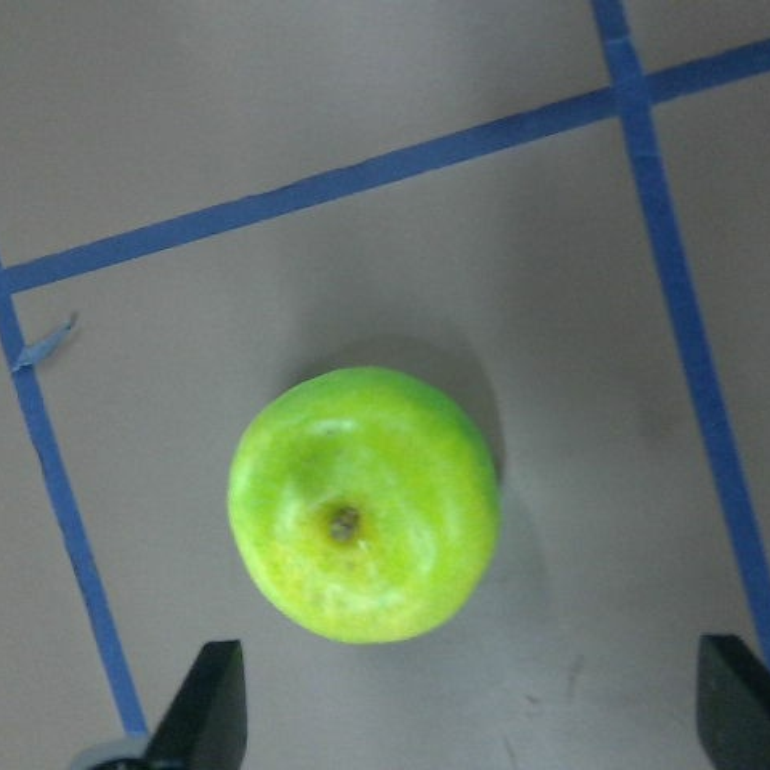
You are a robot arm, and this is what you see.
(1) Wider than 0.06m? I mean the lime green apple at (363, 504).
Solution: Yes.
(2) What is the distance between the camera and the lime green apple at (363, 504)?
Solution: 21.4cm.
